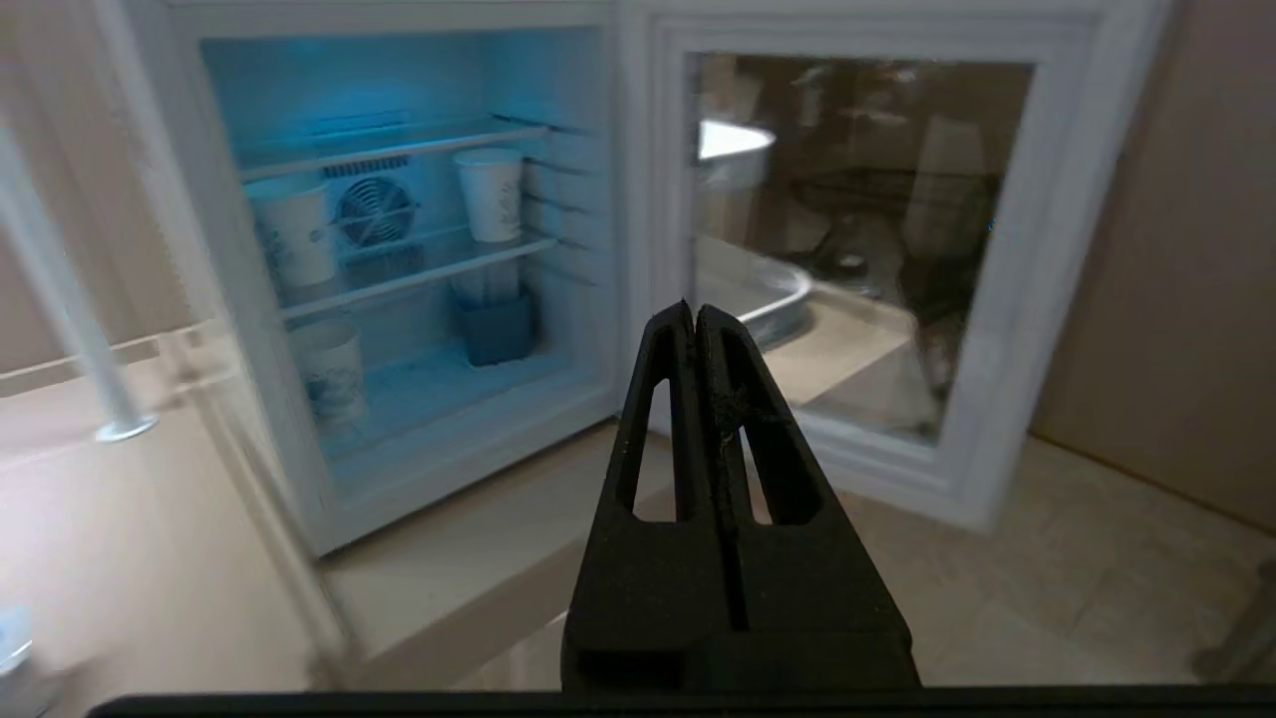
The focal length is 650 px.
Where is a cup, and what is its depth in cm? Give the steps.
Position in the image: (489, 166)
Opposite edges: (463, 194), (519, 194)
Size in pixels = 519 − 463 = 56 px
True size ≈ 5.9 cm
Distance from the camera = focal length × true size ÷ size in pixels = 650 × 5.9 ÷ 56 = 68.5 cm
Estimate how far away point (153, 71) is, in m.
0.37
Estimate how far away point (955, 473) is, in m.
0.56
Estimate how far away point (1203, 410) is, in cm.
193.3
